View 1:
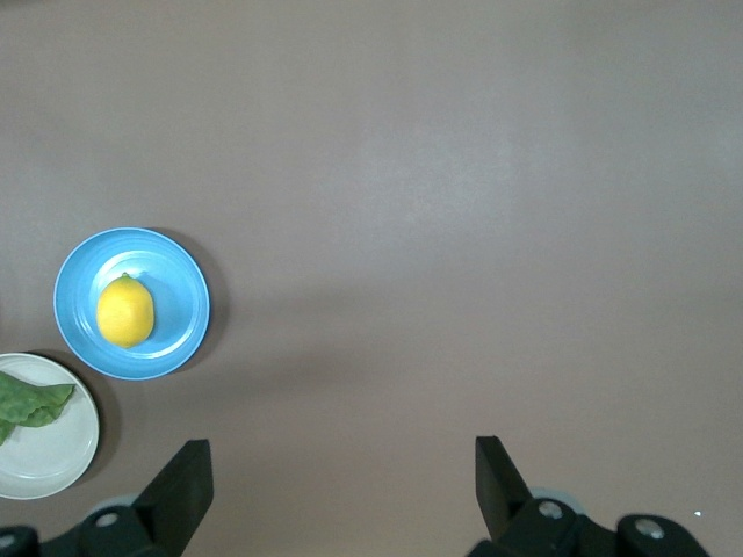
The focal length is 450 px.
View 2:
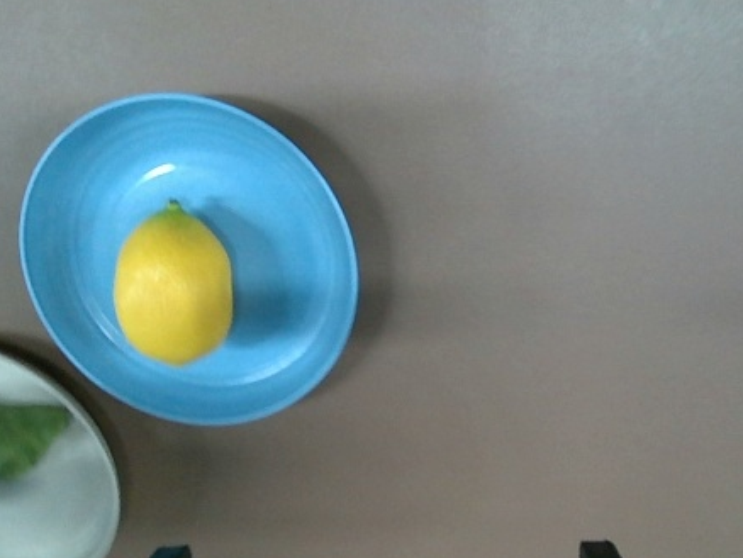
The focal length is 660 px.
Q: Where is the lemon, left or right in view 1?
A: Left.
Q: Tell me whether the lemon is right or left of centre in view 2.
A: Left.
